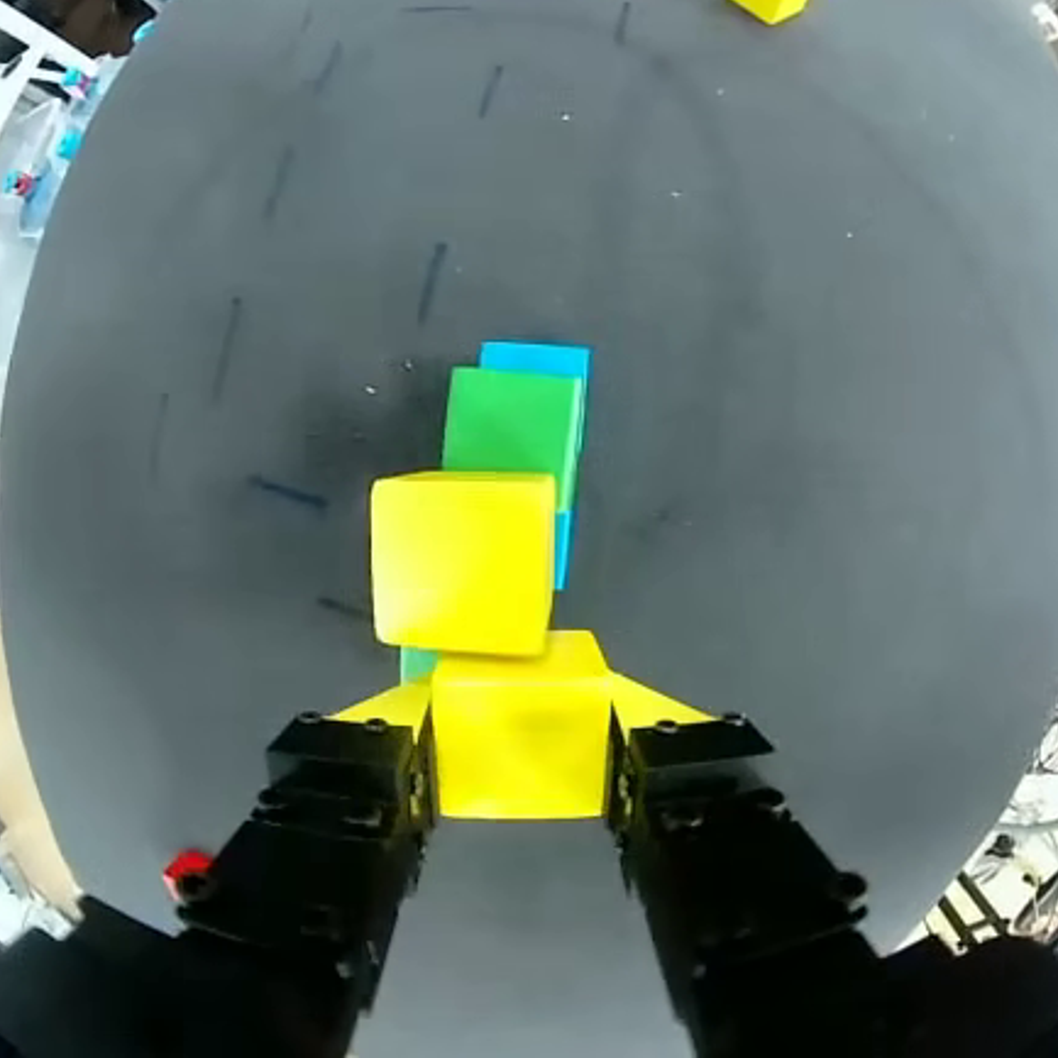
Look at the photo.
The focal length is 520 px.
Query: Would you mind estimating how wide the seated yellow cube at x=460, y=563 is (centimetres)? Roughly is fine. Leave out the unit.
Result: 3
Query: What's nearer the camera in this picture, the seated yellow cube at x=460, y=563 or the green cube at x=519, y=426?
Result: seated yellow cube
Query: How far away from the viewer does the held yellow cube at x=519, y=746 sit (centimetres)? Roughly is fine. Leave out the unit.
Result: 8
